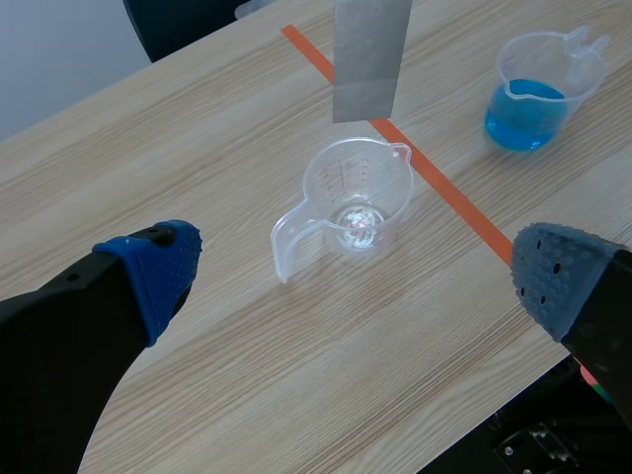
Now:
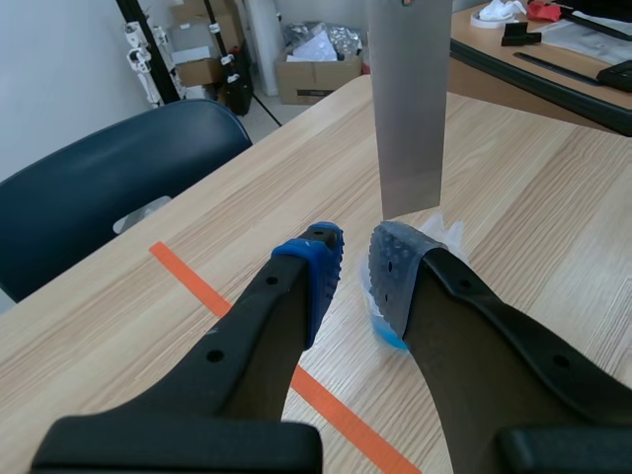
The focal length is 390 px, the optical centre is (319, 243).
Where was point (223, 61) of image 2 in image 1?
out of view
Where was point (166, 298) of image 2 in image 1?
[298, 74]
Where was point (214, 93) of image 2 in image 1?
out of view
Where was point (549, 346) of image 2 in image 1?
on the gripper
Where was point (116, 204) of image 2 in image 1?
out of view
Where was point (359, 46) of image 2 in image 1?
out of view
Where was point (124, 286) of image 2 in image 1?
[259, 58]
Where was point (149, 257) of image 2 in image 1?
[281, 37]
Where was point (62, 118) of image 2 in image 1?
out of view
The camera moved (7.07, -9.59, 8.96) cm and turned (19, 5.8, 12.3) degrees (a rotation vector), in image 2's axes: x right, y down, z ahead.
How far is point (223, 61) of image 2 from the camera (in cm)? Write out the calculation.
Same point in image 1: out of view, so can't triangulate
Depth by eye ≈ 197.3 cm
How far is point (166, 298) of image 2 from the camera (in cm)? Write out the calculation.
Same point in image 1: (298, 74)
Lens distortion: small
Corrected for the turn = (298, 74) rotated by (-19, -5.8, -12.3) degrees = (241, 222)
Disparity in y = 222 − 298 = -76 px
Pixels from centre = 222 − 243 = -21 px
Depth = (focal length × move down − pixels from centre × move ahead) ÷ disparity = (390 × (-9.59) − (-21) × 8.96) ÷ (-76) = (-3740.1 − (-188.16)) ÷ (-76) = -3551.94 ÷ (-76) = 46.7 cm
